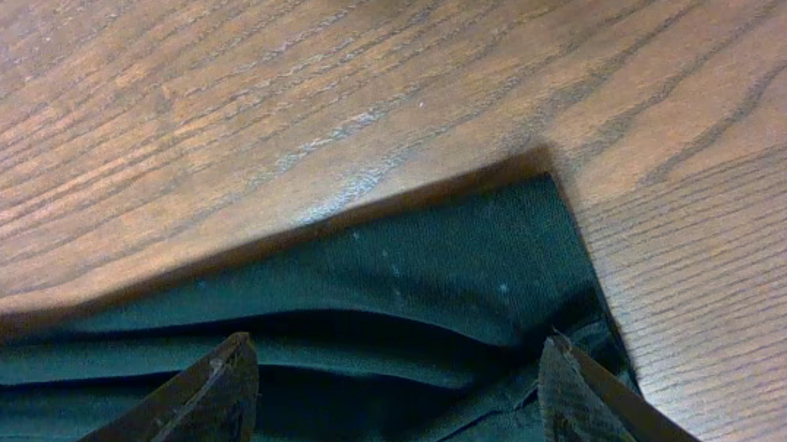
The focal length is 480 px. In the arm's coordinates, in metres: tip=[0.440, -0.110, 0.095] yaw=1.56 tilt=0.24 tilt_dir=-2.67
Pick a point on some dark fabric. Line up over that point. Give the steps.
Dark fabric: pixel (398, 315)
Spot straight below the gripper: (428, 231)
Error right in the image ≈ -0.012 m
Error up in the image ≈ -0.037 m
Image right, in the arm's axes = (cos(yaw), sin(yaw)) = (cos(1.56), sin(1.56)) = (0.011, 1.000)
Image up, in the arm's axes = (-sin(yaw), cos(yaw)) = (-1.000, 0.011)
Move = error right * image right + error up * image up = -0.012 * (0.011, 1.000) + (-0.037) * (-1.000, 0.011) = (0.037, -0.012) m
Target = tip + move = (0.440, -0.110) + (0.037, -0.012) = (0.477, -0.122) m
Distance to move = sqrt(0.037^2 + (-0.012)^2) = 0.039 m
Lined up before moving (within 0.02 m)? 0.039 >= 0.02, so no
